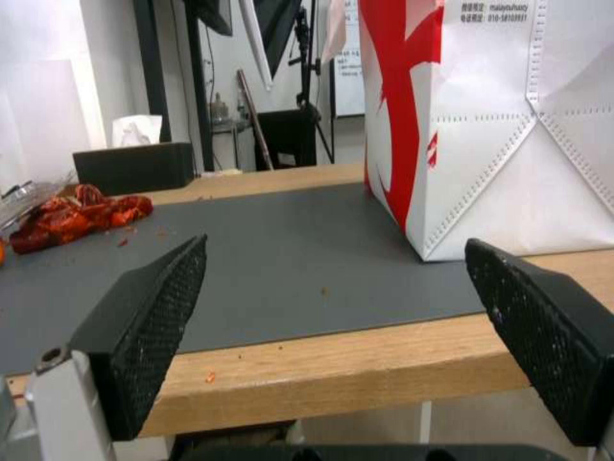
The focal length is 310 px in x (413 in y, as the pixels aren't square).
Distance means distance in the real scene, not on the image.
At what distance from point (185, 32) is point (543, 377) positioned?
1489 mm

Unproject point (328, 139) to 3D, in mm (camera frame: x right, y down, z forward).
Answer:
(180, -589, 2667)

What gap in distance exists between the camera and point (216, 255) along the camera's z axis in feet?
1.155

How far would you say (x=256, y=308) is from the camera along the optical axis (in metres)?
0.248

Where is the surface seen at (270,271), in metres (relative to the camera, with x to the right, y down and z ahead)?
(-0.036, 0.029, 0.304)

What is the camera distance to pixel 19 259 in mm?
390

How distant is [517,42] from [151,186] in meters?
0.702

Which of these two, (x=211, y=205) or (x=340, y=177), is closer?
(x=211, y=205)

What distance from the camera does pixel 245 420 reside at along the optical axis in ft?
0.576

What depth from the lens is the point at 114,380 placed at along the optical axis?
0.233 ft

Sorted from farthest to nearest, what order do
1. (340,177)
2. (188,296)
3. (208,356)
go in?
(340,177) > (208,356) > (188,296)

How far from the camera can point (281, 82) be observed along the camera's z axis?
2.586m

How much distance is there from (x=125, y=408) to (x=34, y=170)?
0.939 meters

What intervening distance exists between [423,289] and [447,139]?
0.097 meters

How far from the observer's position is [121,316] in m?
0.079

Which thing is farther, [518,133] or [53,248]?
[53,248]

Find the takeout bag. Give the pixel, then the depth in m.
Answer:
(511, 129), 0.257 m

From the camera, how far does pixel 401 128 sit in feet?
0.997
